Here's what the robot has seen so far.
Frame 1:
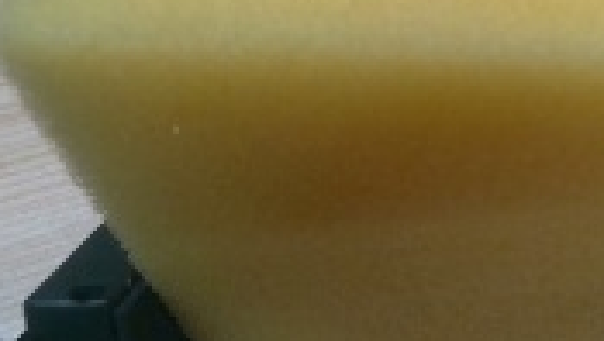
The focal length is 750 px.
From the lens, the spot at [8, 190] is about 7.3 in away.
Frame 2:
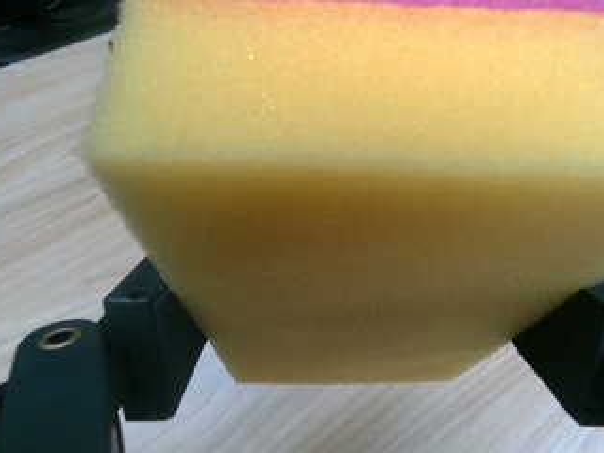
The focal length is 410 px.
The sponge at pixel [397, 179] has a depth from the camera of 1.4 in.
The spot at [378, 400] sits 7.8 in from the camera.
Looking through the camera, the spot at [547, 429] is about 7.4 in away.
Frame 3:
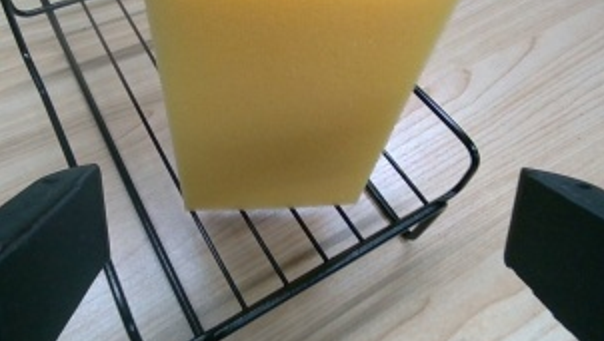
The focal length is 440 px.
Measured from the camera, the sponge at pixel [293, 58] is 4.1 in away.
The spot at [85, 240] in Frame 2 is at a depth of 9.9 in.
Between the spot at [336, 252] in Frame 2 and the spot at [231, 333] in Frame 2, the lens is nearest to the spot at [336, 252] in Frame 2.
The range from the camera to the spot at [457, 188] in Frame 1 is 1.7 in.
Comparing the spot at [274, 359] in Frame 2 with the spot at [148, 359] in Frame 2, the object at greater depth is the spot at [274, 359] in Frame 2.
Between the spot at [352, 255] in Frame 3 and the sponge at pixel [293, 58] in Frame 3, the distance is 3.2 in.
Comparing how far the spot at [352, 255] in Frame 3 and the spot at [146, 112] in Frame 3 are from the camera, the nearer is the spot at [352, 255] in Frame 3.
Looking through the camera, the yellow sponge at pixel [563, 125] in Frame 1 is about 1.5 in away.
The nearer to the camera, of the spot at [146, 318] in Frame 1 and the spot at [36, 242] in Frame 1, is the spot at [146, 318] in Frame 1.
